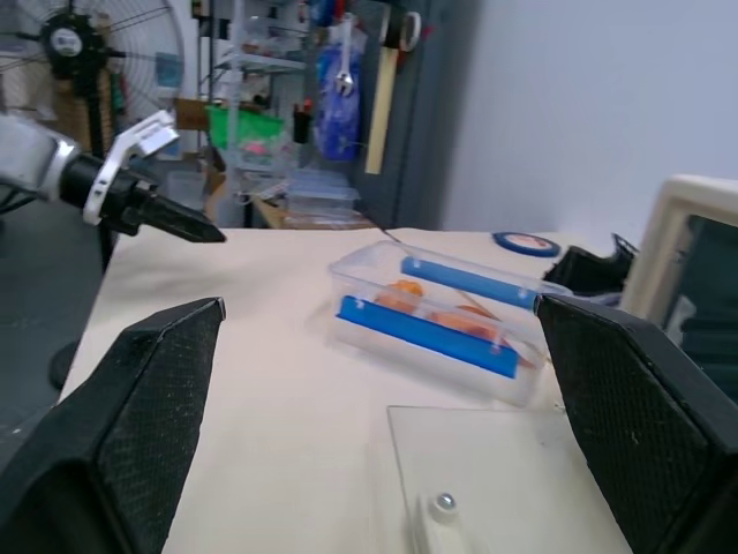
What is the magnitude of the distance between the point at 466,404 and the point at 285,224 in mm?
862

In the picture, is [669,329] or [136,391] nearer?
[136,391]

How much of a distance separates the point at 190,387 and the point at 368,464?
0.207 meters

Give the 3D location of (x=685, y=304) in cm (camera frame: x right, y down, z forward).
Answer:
(19.3, 1.6, 26.8)

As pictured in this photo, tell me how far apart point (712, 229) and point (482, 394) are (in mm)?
187

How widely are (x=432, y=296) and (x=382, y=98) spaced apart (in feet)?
2.275

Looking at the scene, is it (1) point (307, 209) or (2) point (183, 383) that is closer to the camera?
(2) point (183, 383)

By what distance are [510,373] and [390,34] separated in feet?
2.772

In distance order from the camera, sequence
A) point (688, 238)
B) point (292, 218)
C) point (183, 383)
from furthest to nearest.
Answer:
point (292, 218), point (688, 238), point (183, 383)

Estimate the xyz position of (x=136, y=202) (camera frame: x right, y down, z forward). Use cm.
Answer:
(-20.1, -6.6, 40.1)

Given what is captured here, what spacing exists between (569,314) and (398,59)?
1029mm

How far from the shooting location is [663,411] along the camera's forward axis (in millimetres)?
63

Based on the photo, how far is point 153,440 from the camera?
6.7 cm

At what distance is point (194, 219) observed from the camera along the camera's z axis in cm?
42.4

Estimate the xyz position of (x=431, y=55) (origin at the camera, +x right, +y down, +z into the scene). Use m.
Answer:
(0.149, -0.475, 0.971)

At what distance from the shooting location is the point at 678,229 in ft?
0.841

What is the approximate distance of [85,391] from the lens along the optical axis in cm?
6.2

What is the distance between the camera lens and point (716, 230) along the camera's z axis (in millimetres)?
250

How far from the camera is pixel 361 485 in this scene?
250mm

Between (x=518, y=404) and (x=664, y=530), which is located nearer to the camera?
(x=664, y=530)

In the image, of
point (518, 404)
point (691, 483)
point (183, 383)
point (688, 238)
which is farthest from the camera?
point (518, 404)

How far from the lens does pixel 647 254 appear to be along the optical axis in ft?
0.886

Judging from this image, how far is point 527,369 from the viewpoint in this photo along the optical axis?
34.2 centimetres
